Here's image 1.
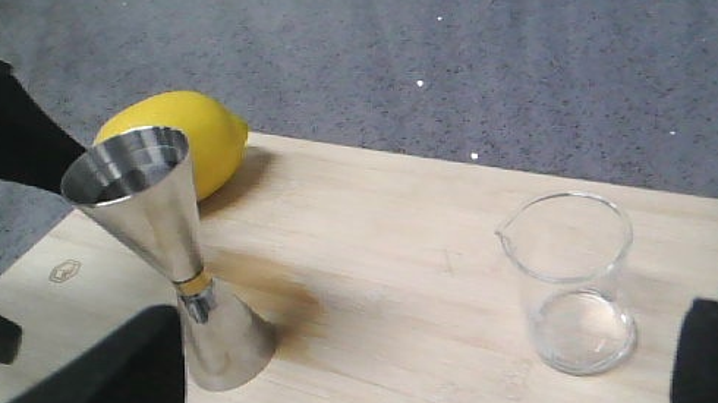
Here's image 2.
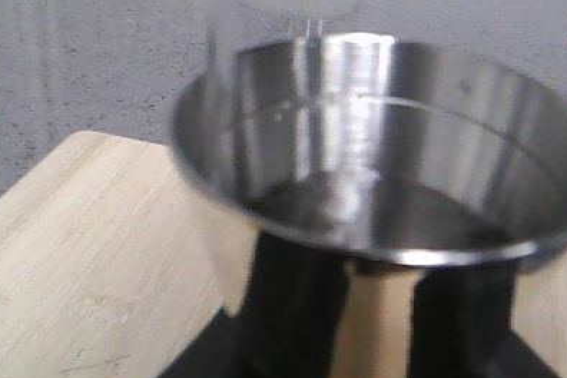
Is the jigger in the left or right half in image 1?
left
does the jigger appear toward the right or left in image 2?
right
